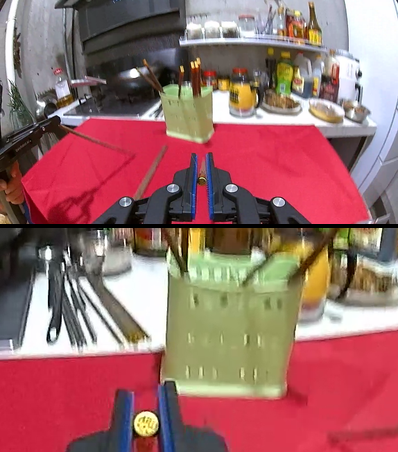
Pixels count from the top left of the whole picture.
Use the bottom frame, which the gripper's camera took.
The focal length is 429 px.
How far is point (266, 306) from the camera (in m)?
0.407
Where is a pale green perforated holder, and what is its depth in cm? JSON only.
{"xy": [232, 335], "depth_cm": 42.3}
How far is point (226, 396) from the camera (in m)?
0.445
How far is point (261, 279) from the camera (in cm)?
48.3
